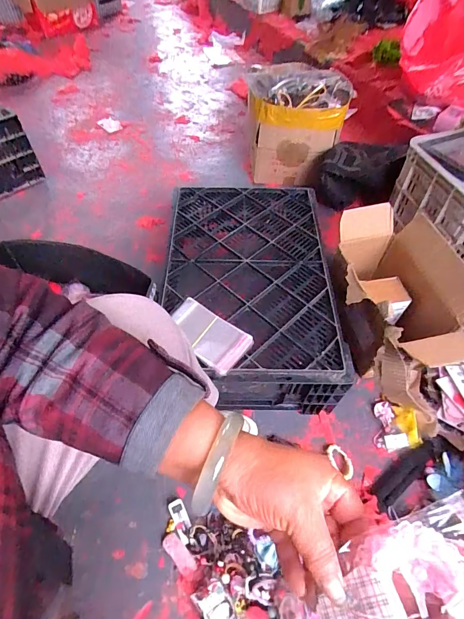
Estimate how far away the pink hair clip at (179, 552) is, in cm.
62.7
